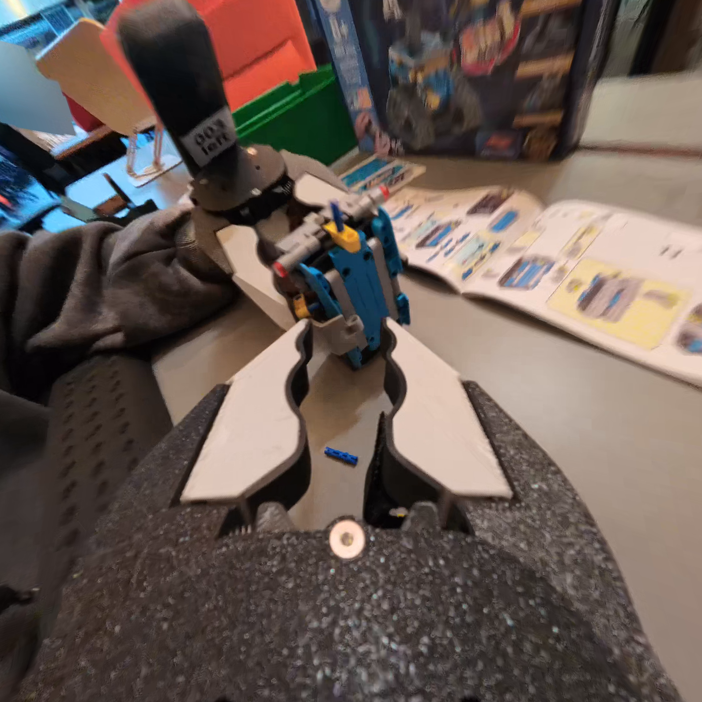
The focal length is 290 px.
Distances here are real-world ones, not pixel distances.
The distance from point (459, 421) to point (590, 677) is 4.7 centimeters.
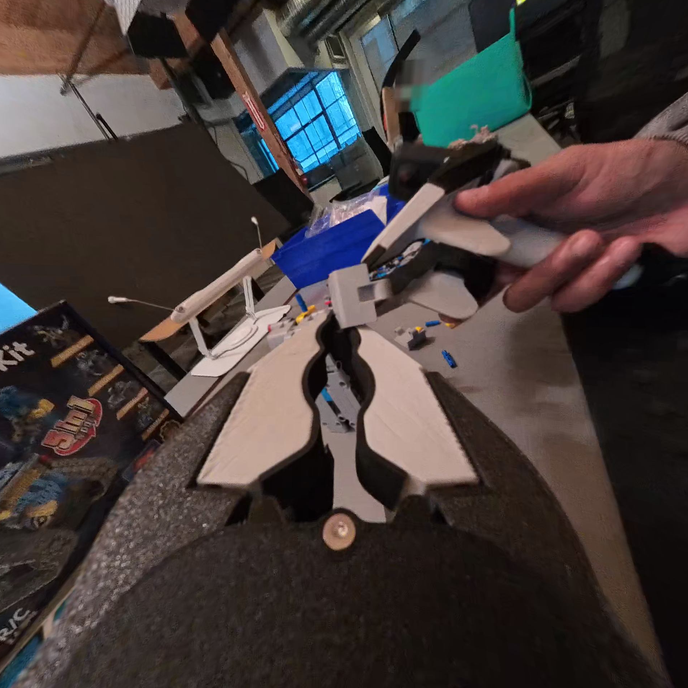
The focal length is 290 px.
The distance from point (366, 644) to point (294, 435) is 4.1 centimeters.
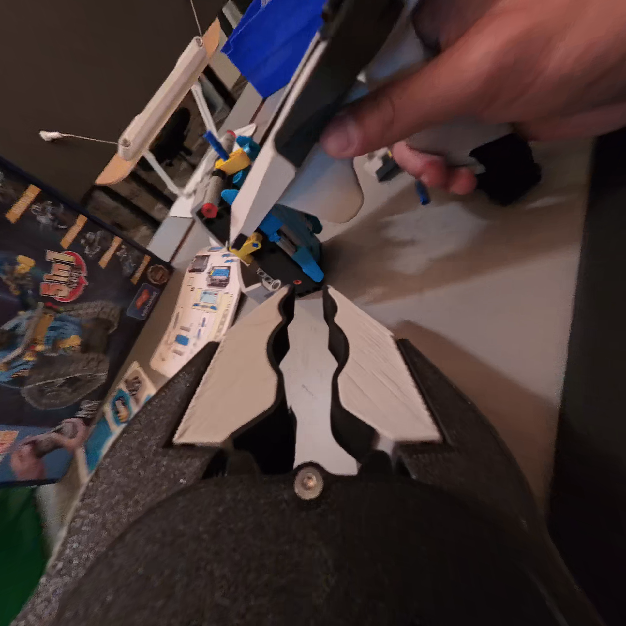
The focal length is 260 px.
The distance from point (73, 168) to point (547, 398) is 54.6 centimeters.
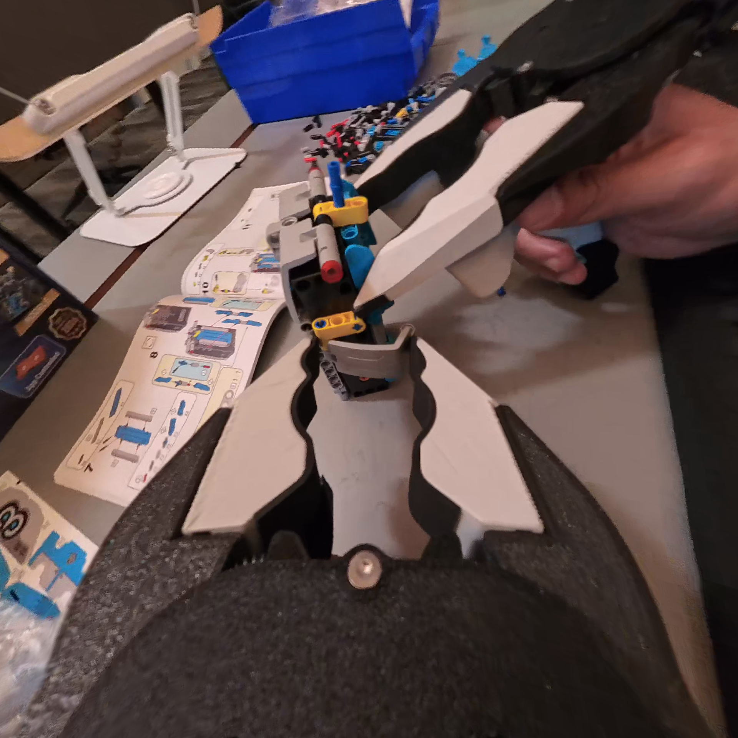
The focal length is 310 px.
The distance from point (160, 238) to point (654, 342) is 49.9 centimeters.
